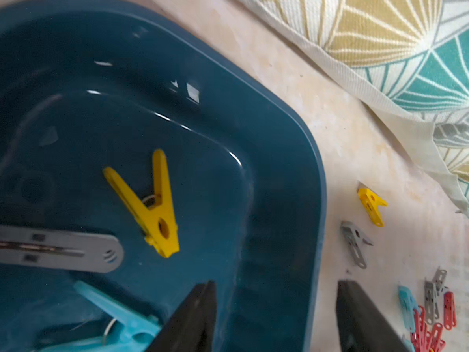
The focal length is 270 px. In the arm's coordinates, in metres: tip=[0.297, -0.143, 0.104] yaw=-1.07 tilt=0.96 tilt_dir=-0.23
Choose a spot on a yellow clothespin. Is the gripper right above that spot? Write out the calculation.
Yellow clothespin: pixel (156, 220)
Where the gripper would land: (172, 258)
Gap right in the image: about -0.015 m
Gap up in the image: about 0.022 m
Image right, in the arm's axes = (cos(yaw), sin(yaw)) = (cos(-1.07), sin(-1.07)) = (0.480, -0.877)
Image up, in the arm's axes = (-sin(yaw), cos(yaw)) = (0.877, 0.480)
Move = gap right * image right + gap up * image up = -0.015 * (0.480, -0.877) + 0.022 * (0.877, 0.480) = (0.012, 0.024) m
Goal = tip + move = (0.297, -0.143) + (0.012, 0.024) = (0.309, -0.119) m
Length of the move = sqrt(0.012^2 + 0.024^2) = 0.027 m
Lined up (within 0.02 m)? 0.027 >= 0.02, so no
